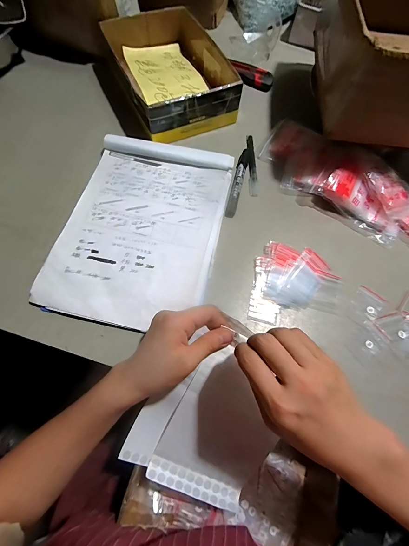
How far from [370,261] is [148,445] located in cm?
40.3

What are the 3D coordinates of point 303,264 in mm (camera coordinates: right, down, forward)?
(143, -12, 399)

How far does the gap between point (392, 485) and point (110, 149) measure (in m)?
0.543

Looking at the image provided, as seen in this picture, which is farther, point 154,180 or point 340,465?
point 154,180

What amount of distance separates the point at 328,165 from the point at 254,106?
0.647 ft

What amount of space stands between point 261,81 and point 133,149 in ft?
0.994

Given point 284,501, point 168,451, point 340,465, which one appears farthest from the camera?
point 284,501

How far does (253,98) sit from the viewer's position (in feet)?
1.761

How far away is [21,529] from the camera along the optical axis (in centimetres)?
29.0

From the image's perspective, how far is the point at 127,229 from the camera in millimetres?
413

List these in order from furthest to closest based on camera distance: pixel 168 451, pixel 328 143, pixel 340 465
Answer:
1. pixel 328 143
2. pixel 168 451
3. pixel 340 465

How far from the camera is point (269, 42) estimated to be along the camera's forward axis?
608mm

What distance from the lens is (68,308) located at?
361 mm

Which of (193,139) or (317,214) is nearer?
(317,214)

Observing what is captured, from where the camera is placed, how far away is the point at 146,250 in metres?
0.401

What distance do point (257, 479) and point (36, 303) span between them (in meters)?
0.392

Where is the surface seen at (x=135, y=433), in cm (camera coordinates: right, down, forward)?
(-8.5, 19.9, 34.0)

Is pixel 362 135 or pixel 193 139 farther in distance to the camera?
pixel 193 139

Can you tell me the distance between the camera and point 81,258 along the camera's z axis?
38.9cm

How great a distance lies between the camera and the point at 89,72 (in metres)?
0.550

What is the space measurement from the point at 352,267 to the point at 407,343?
12.4cm

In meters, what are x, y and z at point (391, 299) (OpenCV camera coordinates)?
(0.269, 0.038, 0.395)

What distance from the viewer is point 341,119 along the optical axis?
382mm
